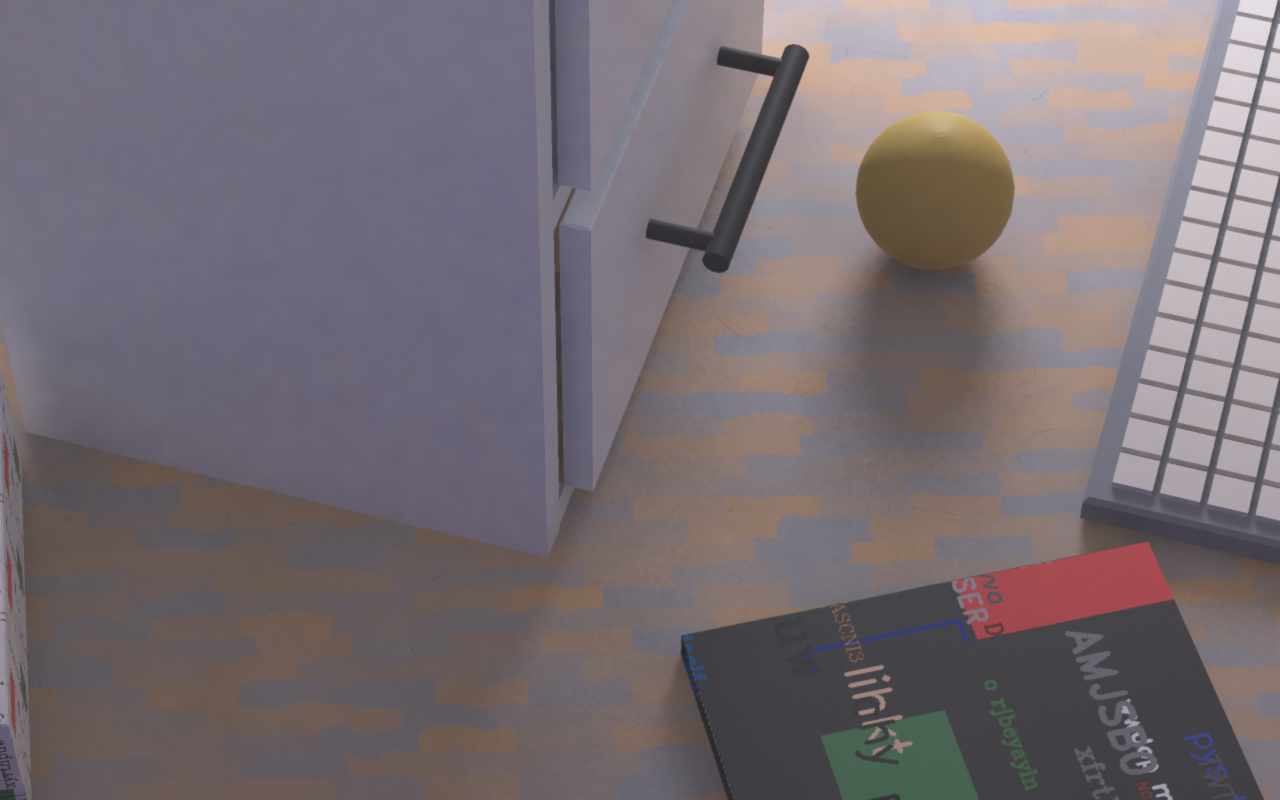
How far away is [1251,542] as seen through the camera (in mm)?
1276

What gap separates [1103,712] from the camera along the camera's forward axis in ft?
4.006

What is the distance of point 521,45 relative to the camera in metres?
1.076

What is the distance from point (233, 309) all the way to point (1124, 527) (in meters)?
0.361

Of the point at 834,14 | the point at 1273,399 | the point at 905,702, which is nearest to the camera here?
the point at 905,702

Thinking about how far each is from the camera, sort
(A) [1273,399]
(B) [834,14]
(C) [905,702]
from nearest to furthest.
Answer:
(C) [905,702], (A) [1273,399], (B) [834,14]

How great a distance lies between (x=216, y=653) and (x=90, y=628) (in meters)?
0.051

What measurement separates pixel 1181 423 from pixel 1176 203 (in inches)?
4.95

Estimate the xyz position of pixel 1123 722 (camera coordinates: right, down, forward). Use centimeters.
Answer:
(18.1, 12.1, 121.8)

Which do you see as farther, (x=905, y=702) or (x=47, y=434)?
(x=47, y=434)

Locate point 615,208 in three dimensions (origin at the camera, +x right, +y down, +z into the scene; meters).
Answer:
(-0.009, -0.071, 1.202)

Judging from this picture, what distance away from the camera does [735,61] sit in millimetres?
1331

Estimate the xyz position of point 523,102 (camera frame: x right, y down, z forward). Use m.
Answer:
(-0.039, -0.100, 1.095)

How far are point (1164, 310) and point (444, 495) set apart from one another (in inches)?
12.27

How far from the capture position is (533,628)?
1.261m

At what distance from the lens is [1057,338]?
136.0 centimetres

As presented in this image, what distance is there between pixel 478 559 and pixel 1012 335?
0.249 meters

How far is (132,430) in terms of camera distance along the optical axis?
1.301 metres

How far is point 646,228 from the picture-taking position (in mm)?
1268

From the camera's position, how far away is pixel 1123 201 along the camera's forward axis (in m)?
1.412

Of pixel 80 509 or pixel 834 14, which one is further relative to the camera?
pixel 834 14

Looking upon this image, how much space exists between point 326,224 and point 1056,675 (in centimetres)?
32.3
